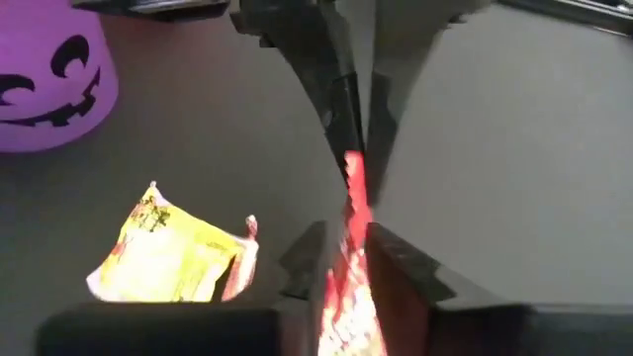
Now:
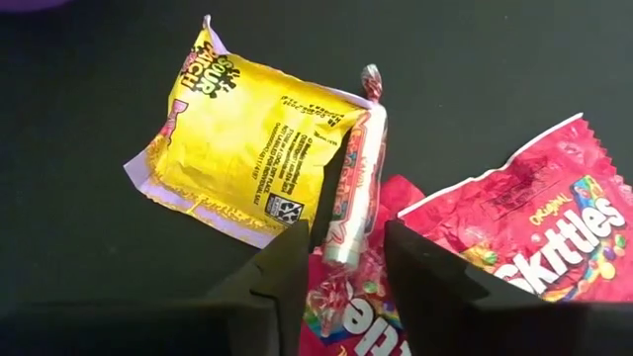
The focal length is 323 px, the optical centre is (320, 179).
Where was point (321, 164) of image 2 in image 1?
[214, 279]
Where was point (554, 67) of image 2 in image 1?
hidden
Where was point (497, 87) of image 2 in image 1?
[328, 230]
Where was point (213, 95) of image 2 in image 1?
[151, 230]
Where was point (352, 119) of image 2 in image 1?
[236, 251]
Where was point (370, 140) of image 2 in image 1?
[245, 264]
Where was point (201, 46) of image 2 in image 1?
[147, 199]
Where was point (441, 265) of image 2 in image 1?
on the gripper
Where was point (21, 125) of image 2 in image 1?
[1, 240]
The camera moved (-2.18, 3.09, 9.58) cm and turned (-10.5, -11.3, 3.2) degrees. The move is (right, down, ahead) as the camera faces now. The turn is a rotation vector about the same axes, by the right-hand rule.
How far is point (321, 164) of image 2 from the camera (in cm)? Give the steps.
Same point in image 1: (214, 279)
Lens distortion: small
Corrected for the turn = (214, 279) rotated by (10.5, 11.3, -3.2) degrees = (288, 218)
Shift in y = 218 − 164 = 54 px
Pixels from centre = 218 − 179 = 39 px
Depth = (focal length × move down − pixels from centre × move ahead) ÷ shift = (323 × 3.09 − 39 × 9.58) ÷ 54 = (998.07 − 373.62) ÷ 54 = 624.45 ÷ 54 = 11.6 cm
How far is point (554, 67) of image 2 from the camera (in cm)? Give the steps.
Same point in image 1: hidden, so can't triangulate
Depth by eye ≈ 13.5 cm
